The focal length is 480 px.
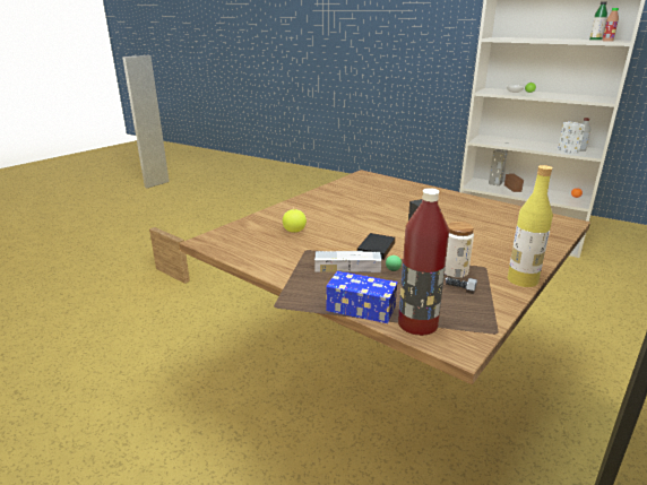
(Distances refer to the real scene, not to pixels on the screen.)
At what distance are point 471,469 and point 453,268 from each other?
71.7cm

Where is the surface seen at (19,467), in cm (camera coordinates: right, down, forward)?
(-95.8, 71.0, 153.5)

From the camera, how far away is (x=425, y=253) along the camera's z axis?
949 mm

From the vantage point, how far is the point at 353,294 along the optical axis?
1072 mm

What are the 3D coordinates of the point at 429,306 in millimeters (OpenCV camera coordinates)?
(220, 134, 1003)

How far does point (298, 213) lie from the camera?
4.877 ft

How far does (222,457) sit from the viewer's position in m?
1.565

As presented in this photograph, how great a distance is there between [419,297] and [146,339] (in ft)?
5.001

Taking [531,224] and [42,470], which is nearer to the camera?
[531,224]

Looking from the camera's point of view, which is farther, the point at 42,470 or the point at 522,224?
the point at 42,470

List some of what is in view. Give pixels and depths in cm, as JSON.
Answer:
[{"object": "jar", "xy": [459, 249], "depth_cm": 121.3}, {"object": "box", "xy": [361, 296], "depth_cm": 106.7}, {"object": "bottle", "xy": [423, 267], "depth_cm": 96.2}]

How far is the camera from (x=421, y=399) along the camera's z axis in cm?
179.1

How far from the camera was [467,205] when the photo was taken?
172.7cm

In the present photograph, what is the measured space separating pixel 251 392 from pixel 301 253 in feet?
2.383

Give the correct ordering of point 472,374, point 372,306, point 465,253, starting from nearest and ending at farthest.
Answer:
point 472,374 → point 372,306 → point 465,253

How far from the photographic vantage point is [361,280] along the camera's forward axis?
1.111m

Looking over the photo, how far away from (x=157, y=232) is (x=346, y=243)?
145.6 cm

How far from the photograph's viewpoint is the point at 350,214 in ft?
5.420
